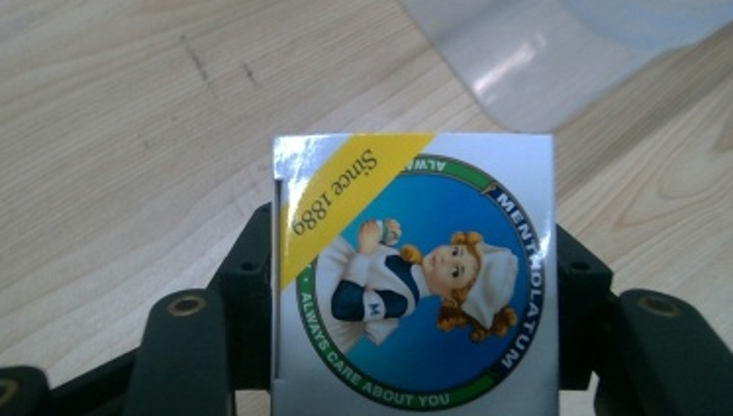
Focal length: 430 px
Operator: Depth of the small square box seen at (414, 281) from the viewer?
Robot: 7 cm
Operator: Tell me how far it is between the small square box seen at (414, 281) and pixel (32, 295).
Robot: 20 cm
Operator: For this image, is pixel (2, 18) less than 30 cm away from the camera? Yes or no?
Robot: yes
Operator: How much is the distance from pixel (2, 18) to pixel (577, 208)?
Robot: 31 cm
Operator: What is the depth value of pixel (604, 352)?
Robot: 7 cm
Operator: What's the depth of pixel (577, 208) in this frame?
Robot: 21 cm
Operator: How far is pixel (724, 281) located from pixel (604, 352)?
Robot: 19 cm
